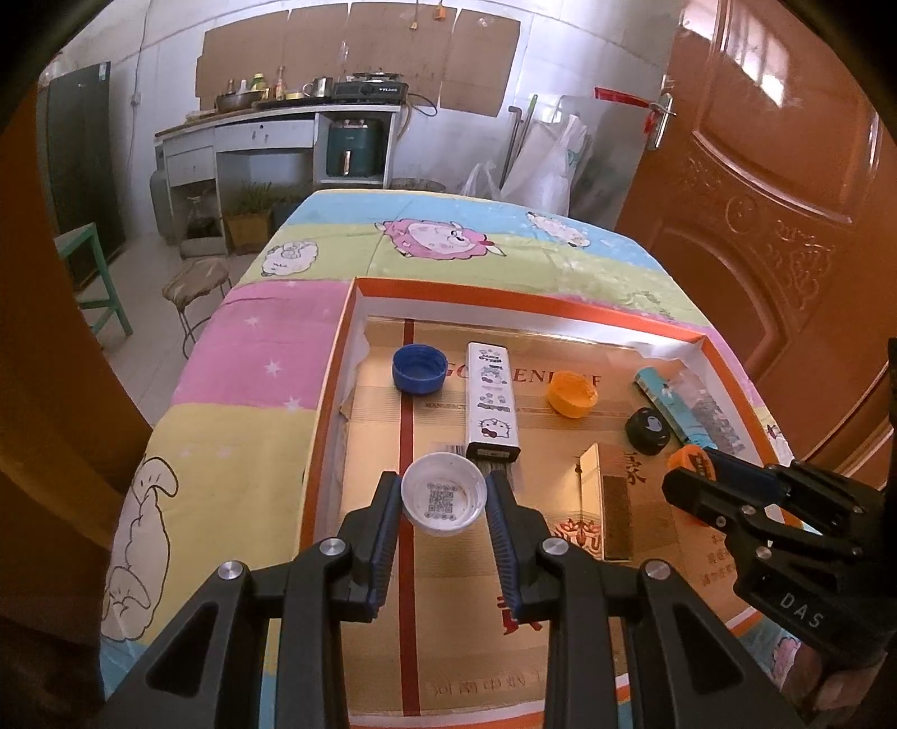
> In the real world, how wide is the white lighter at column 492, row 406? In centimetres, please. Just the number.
2.5
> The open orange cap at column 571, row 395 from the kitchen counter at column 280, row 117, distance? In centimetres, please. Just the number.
158.1
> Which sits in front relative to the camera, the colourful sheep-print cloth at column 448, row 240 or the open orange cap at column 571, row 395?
open orange cap
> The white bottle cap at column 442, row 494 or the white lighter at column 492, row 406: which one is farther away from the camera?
white lighter
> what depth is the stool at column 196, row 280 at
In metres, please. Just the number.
0.842
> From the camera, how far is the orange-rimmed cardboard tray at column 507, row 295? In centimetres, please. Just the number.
21.7
